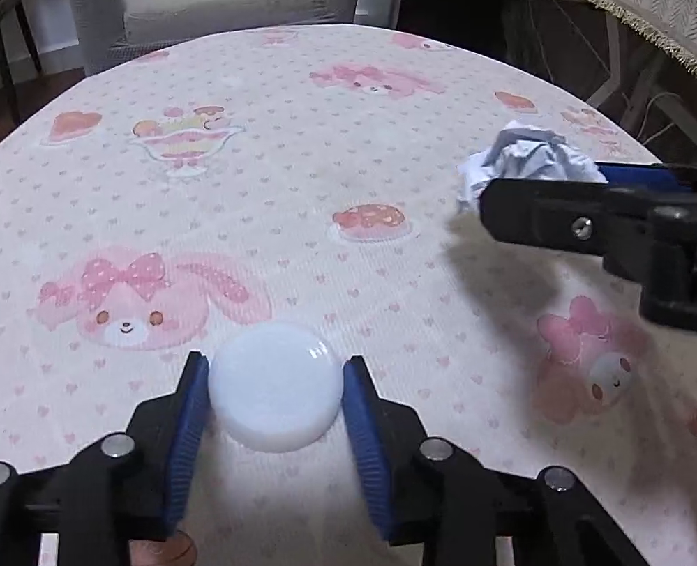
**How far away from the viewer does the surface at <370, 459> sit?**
It's about 0.09 metres away.

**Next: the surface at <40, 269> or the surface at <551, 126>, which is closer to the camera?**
The surface at <40, 269> is in front.

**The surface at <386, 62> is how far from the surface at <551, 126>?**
Estimated: 0.12 metres.

